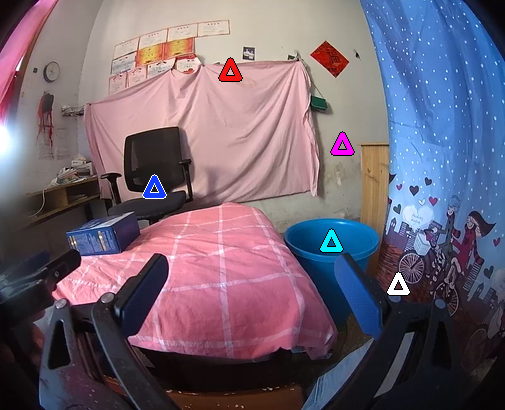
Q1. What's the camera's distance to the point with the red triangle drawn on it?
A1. The distance between the lens and the point with the red triangle drawn on it is 129.9 centimetres.

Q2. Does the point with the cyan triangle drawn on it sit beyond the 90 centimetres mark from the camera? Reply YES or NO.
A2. NO

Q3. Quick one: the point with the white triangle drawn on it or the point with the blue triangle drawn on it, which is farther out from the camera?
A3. When the point with the blue triangle drawn on it and the point with the white triangle drawn on it are compared by camera distance, the farther is the point with the blue triangle drawn on it.

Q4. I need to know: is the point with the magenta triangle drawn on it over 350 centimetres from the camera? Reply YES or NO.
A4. NO

